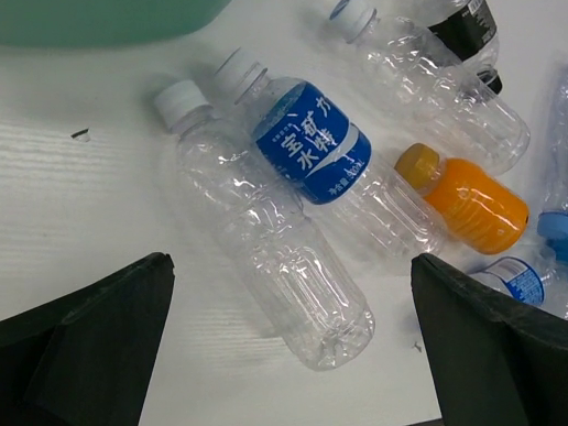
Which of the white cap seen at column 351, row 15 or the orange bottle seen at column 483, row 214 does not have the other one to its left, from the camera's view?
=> The white cap
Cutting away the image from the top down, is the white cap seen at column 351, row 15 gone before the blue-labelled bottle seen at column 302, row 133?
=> Yes
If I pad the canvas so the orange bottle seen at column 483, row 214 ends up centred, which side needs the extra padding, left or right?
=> Right
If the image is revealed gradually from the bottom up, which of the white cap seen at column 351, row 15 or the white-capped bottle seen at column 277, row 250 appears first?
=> The white-capped bottle
